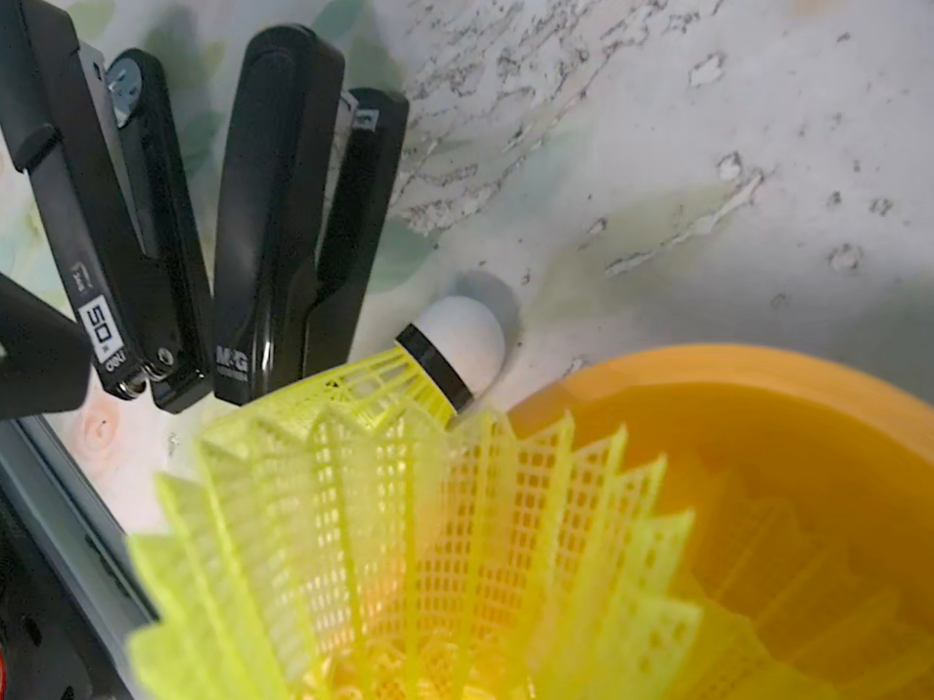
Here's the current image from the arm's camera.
the deli stapler near (87, 120) width, estimated: 5.7 cm
viewer distance to the deli stapler near (87, 120): 24.4 cm
the deli stapler near (87, 120) tip-to-tip length: 15.1 cm
